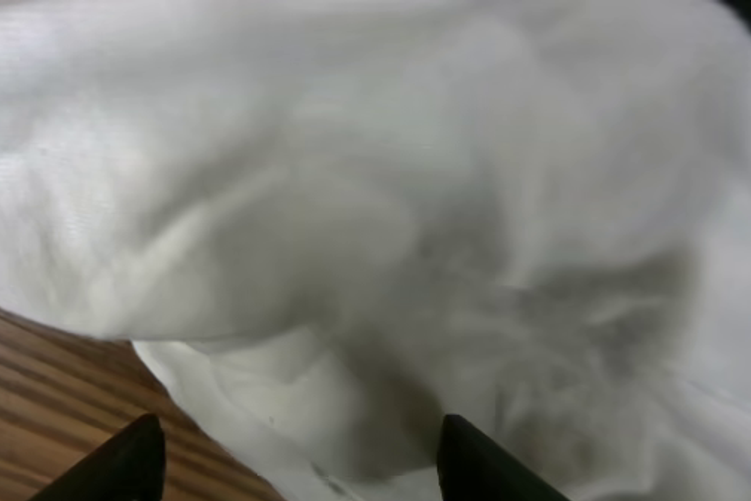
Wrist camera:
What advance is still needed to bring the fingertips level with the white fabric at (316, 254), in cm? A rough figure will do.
1 centimeter
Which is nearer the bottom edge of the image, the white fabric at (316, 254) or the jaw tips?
the jaw tips
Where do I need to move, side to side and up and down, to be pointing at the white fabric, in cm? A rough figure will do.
0 centimeters to the right / 3 centimeters up
